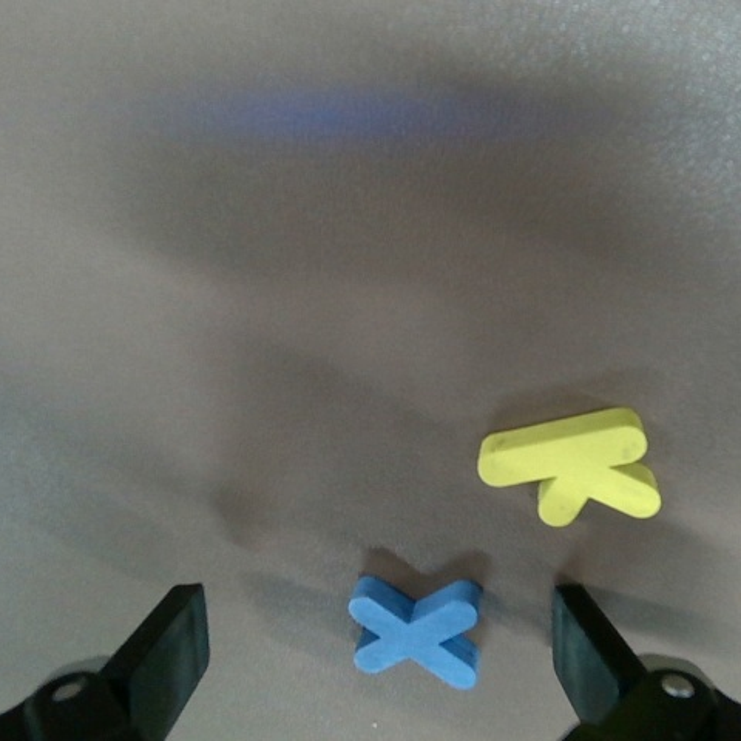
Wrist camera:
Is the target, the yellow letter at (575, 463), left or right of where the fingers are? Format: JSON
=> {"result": "right"}
